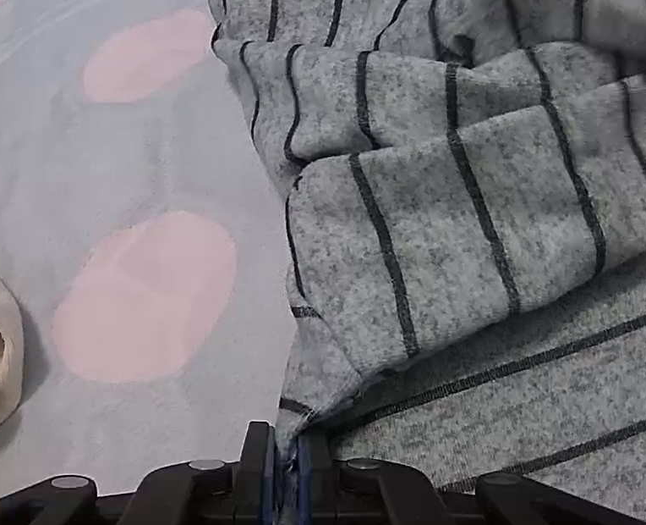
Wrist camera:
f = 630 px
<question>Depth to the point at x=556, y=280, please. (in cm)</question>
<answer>15.9 centimetres.</answer>
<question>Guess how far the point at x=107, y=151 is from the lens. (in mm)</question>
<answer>270 millimetres.</answer>
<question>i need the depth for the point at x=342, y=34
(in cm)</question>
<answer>24.7 centimetres.</answer>
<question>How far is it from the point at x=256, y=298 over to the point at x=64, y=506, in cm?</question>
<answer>12.4 centimetres.</answer>
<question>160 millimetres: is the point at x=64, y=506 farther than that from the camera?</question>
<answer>No.</answer>
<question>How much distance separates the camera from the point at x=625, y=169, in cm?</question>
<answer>17.0 centimetres.</answer>
